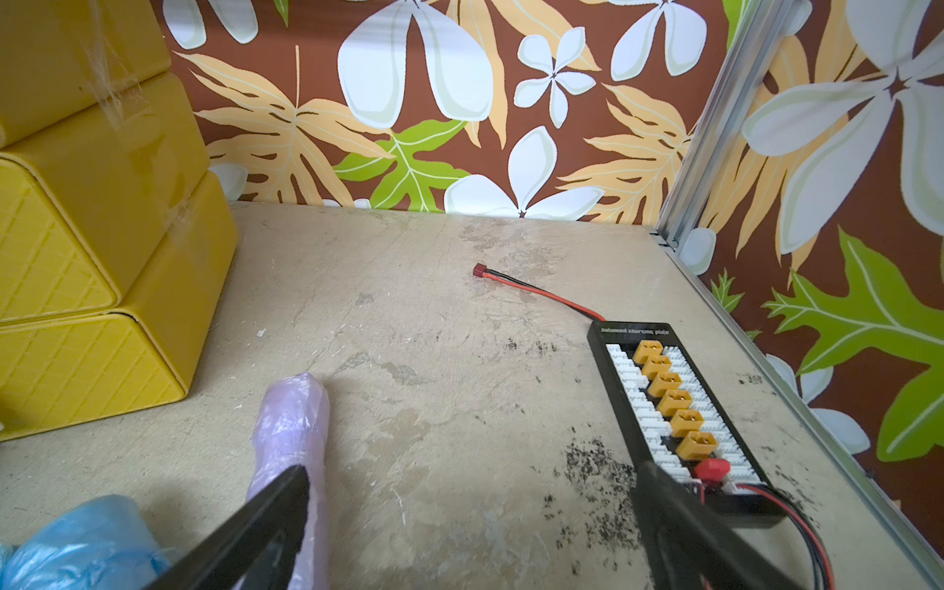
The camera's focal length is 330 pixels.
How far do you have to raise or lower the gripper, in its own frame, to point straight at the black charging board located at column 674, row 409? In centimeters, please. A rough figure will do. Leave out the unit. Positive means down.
7
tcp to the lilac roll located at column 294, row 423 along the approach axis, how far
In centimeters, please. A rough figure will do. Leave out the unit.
7
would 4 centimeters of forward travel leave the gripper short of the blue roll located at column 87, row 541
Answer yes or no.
No
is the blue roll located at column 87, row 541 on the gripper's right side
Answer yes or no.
No
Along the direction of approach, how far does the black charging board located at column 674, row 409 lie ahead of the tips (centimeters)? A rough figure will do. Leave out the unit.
10
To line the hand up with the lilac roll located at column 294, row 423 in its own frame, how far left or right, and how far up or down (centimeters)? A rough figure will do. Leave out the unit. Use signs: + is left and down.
[10, 5]
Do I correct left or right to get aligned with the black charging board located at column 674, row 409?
right
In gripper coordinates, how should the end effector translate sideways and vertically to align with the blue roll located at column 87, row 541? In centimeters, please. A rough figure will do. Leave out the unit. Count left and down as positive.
[16, 6]
